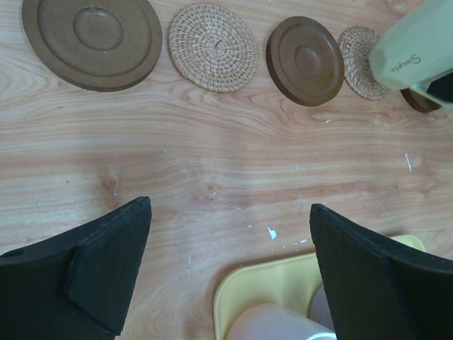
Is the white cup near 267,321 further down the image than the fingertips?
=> yes
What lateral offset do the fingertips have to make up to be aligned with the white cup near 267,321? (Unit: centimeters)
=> 3.3 cm right
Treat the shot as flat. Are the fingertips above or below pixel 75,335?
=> above
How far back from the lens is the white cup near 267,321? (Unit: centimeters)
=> 23.1 cm
